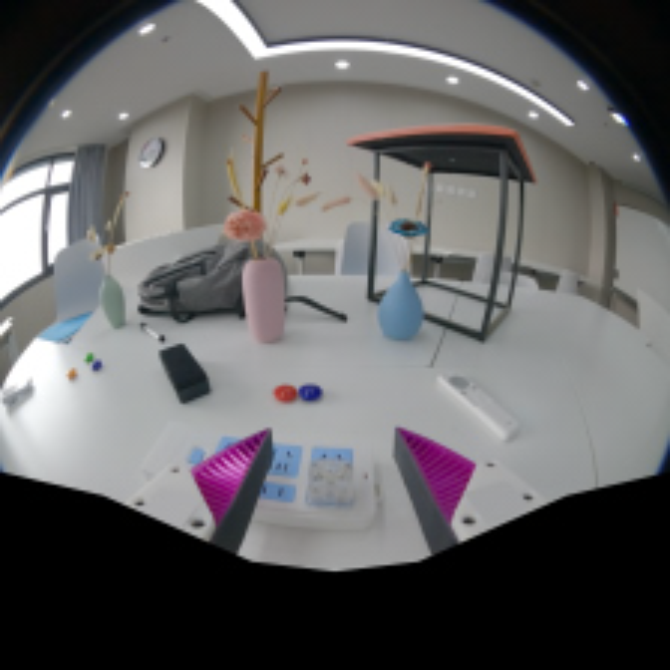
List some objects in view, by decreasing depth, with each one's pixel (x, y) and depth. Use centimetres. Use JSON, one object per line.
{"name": "black metal frame stand", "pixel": [495, 312], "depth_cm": 67.8}
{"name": "gray backpack", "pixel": [204, 282], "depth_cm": 56.8}
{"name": "blue vase", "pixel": [399, 312], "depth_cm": 47.6}
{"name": "pink vase", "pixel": [261, 279], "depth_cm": 43.8}
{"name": "pink flower", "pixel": [249, 225], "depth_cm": 37.1}
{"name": "white remote control", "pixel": [459, 387], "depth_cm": 33.5}
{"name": "blue ball", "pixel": [309, 393], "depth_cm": 33.4}
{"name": "red ball", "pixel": [285, 393], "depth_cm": 33.3}
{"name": "black rectangular case", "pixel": [189, 381], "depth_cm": 31.4}

